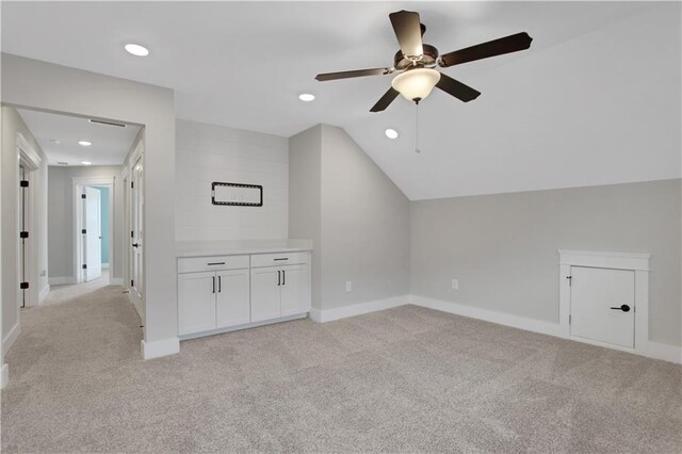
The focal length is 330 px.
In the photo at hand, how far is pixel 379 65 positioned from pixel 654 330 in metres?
3.32

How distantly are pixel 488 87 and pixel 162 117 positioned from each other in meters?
2.94

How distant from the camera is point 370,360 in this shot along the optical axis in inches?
114

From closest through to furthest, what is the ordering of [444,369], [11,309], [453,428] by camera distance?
[453,428], [444,369], [11,309]

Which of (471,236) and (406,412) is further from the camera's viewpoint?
(471,236)

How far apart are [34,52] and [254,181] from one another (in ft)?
7.64

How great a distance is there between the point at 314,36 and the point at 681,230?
11.1 feet

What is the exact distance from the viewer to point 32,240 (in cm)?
475

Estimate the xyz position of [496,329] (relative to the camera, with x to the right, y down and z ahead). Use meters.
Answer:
(1.75, 1.16, 3.73)

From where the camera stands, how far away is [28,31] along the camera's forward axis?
219cm

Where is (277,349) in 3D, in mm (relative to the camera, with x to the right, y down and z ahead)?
(-612, 1177, 3184)

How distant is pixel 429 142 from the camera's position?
379 cm

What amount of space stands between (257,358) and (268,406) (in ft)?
2.68

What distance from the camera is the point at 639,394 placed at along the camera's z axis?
230 cm

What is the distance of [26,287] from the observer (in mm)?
4707

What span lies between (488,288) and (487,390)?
1.94m

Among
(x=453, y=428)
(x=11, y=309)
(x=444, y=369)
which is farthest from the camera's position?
(x=11, y=309)

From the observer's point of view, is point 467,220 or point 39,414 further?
point 467,220

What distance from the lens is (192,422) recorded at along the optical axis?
2010 mm

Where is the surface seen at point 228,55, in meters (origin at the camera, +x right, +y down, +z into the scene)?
(-0.86, -1.30, 2.51)

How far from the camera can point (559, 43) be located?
2.33 meters

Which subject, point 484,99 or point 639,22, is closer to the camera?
point 639,22

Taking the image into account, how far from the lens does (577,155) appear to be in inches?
121
